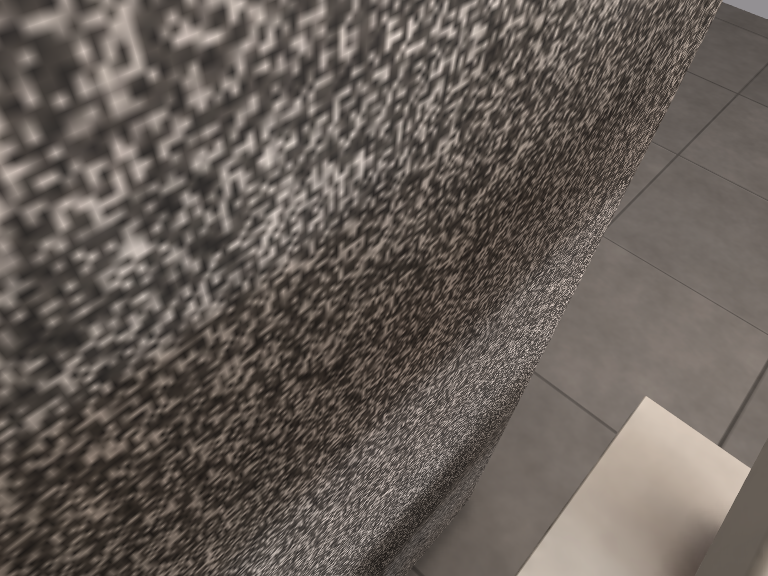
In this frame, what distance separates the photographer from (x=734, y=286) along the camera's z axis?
72.41 inches

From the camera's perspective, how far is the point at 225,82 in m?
0.14

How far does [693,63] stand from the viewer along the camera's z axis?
267.3 centimetres

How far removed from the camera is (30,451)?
16.5 cm

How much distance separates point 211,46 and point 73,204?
0.154ft

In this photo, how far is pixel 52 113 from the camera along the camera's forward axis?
0.12 meters

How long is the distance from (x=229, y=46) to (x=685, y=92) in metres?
2.83

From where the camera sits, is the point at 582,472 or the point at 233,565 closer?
the point at 233,565

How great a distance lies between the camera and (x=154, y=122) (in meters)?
0.13

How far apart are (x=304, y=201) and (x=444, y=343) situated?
9.93 inches

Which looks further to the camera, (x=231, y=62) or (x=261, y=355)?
(x=261, y=355)

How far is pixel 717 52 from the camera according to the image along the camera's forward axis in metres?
2.75

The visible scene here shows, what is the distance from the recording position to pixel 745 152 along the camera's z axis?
2.28 m

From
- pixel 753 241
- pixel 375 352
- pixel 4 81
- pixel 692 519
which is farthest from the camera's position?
pixel 753 241

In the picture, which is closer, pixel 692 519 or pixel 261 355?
pixel 261 355

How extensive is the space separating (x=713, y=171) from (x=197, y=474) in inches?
94.28

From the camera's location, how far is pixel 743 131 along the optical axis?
2.36m

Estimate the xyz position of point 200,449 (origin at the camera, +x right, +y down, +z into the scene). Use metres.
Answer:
(-0.075, 0.066, 0.240)

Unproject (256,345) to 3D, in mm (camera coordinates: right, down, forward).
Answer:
(-49, 22, 226)

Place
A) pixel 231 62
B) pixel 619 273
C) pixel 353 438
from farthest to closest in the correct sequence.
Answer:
pixel 619 273
pixel 353 438
pixel 231 62

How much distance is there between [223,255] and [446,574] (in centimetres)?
126.8

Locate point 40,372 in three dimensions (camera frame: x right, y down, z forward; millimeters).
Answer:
(-88, 22, 151)

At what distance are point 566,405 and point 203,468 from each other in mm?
1422
